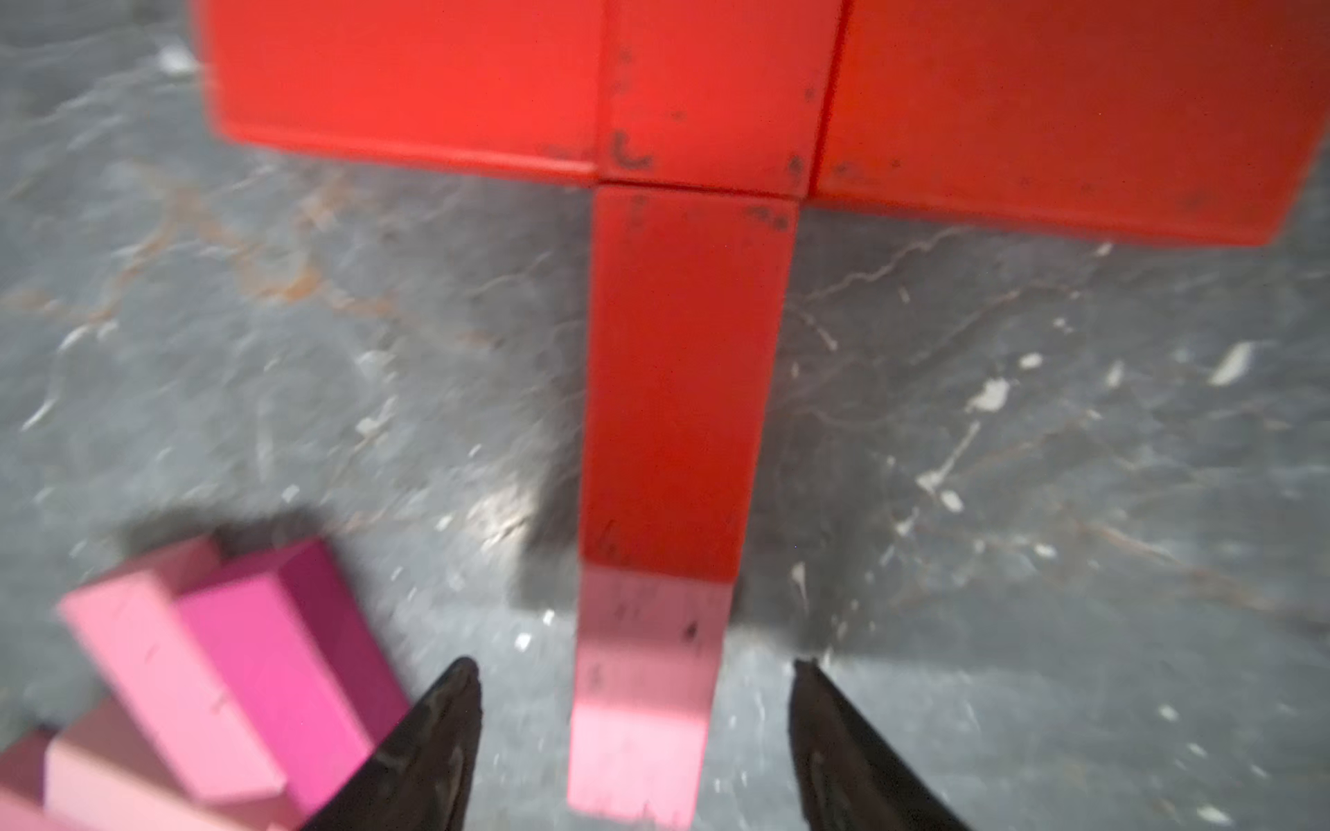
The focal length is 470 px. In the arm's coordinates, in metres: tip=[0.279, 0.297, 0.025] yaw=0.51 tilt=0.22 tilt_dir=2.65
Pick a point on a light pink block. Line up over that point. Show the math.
Light pink block: pixel (637, 721)
Spot straight below the gripper: (643, 680)
Offset right in the picture ≈ -0.001 m
Offset up in the picture ≈ -0.011 m
Picture right, in the arm's axes = (cos(yaw), sin(yaw)) = (cos(0.51), sin(0.51)) = (0.873, 0.488)
Picture up, in the arm's axes = (-sin(yaw), cos(yaw)) = (-0.488, 0.873)
Move = offset right * picture right + offset up * picture up = -0.001 * (0.873, 0.488) + (-0.011) * (-0.488, 0.873) = (0.004, -0.010) m
Goal = tip + move = (0.279, 0.297) + (0.004, -0.010) = (0.283, 0.287) m
Length of the move = sqrt(0.004^2 + (-0.010)^2) = 0.011 m
Lined up before moving (within 0.02 m)? 0.011 < 0.02, so yes
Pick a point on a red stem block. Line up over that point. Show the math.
Red stem block: pixel (684, 373)
Spot straight below the gripper: (643, 680)
Offset right in the picture ≈ 0.006 m
Offset up in the picture ≈ 0.060 m
Picture right, in the arm's axes = (cos(yaw), sin(yaw)) = (cos(0.51), sin(0.51)) = (0.873, 0.488)
Picture up, in the arm's axes = (-sin(yaw), cos(yaw)) = (-0.488, 0.873)
Move = offset right * picture right + offset up * picture up = 0.006 * (0.873, 0.488) + 0.060 * (-0.488, 0.873) = (-0.024, 0.055) m
Goal = tip + move = (0.279, 0.297) + (-0.024, 0.055) = (0.255, 0.352) m
Length of the move = sqrt((-0.024)^2 + 0.055^2) = 0.060 m
Lined up before moving (within 0.02 m)? 0.060 >= 0.02, so no
